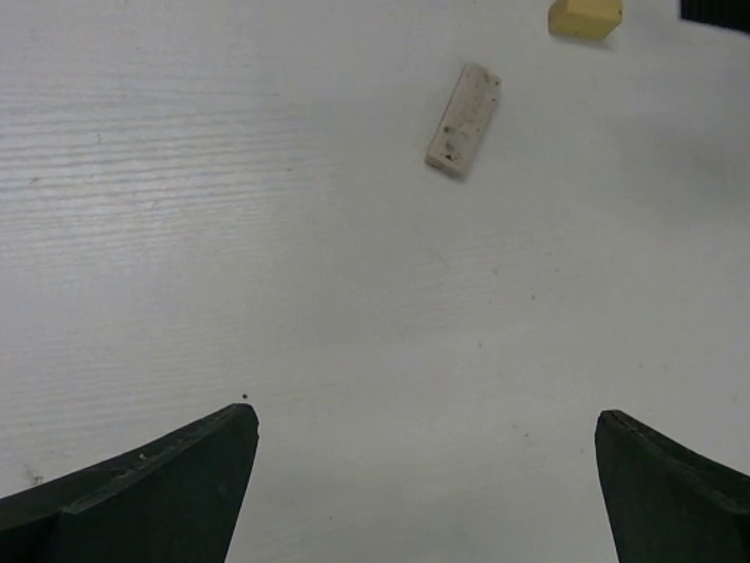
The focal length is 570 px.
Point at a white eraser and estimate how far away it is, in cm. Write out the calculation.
Location: (457, 140)
Endpoints: (443, 171), (487, 71)
Span in the image = √((487 - 443)² + (171 - 71)²) = 109 px
Actual span ≈ 5.6 cm
Depth = focal length · actual span / span in the image = 570 · 5.6 / 109 = 29.3 cm
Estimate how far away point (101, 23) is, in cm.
23.5
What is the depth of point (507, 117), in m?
0.292
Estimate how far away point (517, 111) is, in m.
0.293
